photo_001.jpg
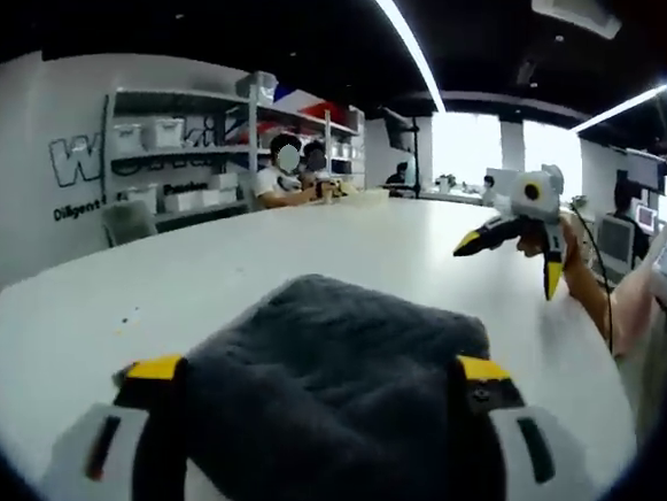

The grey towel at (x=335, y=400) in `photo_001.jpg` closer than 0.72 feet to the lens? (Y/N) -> Y
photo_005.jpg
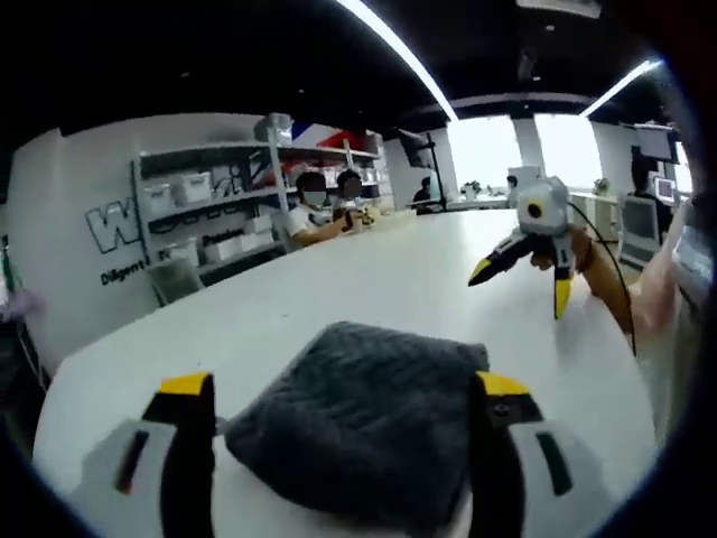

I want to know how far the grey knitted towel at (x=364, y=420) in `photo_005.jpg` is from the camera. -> 0.4 feet
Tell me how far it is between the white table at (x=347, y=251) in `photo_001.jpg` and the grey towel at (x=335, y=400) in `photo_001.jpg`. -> 1.4 feet
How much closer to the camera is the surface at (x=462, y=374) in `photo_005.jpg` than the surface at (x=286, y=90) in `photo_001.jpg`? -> 10.9 feet
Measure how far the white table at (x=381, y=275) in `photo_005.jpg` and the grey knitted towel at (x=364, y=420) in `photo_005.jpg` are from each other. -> 1.6 feet
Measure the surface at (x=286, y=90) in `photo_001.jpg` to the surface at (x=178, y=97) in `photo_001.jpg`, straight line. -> 8.2 feet
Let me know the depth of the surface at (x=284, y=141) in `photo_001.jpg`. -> 5.1 feet
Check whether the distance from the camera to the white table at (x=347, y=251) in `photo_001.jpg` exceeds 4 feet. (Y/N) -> N
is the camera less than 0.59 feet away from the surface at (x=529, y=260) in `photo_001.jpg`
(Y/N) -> N
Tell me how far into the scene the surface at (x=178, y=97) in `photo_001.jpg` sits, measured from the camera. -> 4.9 feet
